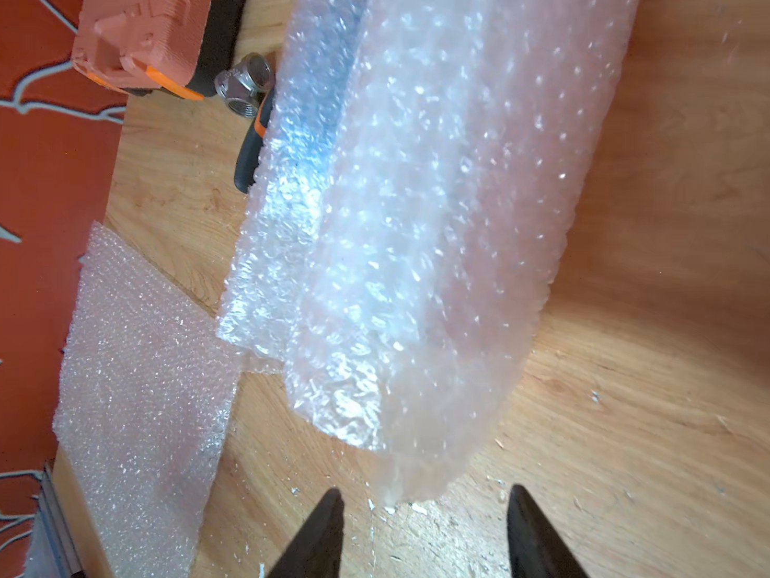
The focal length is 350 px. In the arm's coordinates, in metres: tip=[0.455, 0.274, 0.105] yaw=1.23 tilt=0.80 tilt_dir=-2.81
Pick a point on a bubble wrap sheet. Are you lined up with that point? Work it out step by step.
Bubble wrap sheet: pixel (278, 234)
Where the gripper would land if lowered vertically: (525, 443)
Offset right in the picture ≈ -0.101 m
Offset up in the picture ≈ 0.095 m
Picture right, in the arm's axes = (cos(yaw), sin(yaw)) = (cos(1.23), sin(1.23)) = (0.334, 0.942)
Picture up, in the arm's axes = (-sin(yaw), cos(yaw)) = (-0.942, 0.334)
Move = offset right × picture right + offset up × picture up = -0.101 × (0.334, 0.942) + 0.095 × (-0.942, 0.334) = (-0.123, -0.063) m
Target = tip + move = (0.455, 0.274) + (-0.123, -0.063) = (0.332, 0.211) m
Distance to move = √((-0.123)² + (-0.063)²) = 0.138 m
Lined up (within 0.02 m)? 0.138 ≥ 0.02, so no
